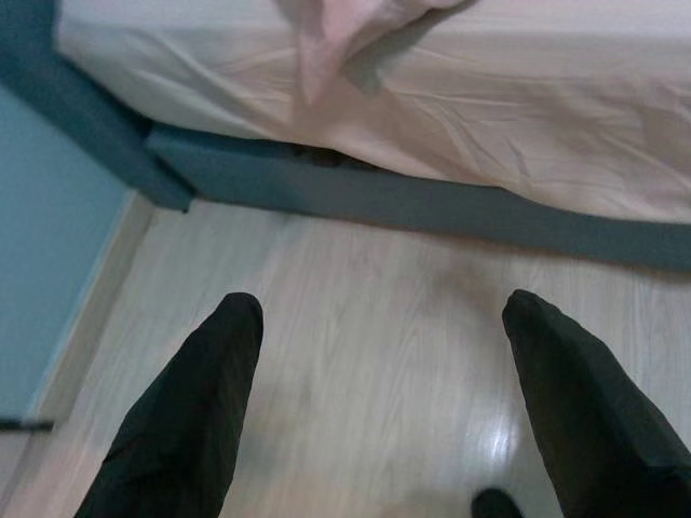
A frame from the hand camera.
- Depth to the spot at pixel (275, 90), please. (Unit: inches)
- About 19.4 inches
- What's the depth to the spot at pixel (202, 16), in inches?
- About 18.6 inches
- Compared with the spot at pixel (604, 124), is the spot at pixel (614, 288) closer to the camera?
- No
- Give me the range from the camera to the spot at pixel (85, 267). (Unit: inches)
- About 30.5 inches
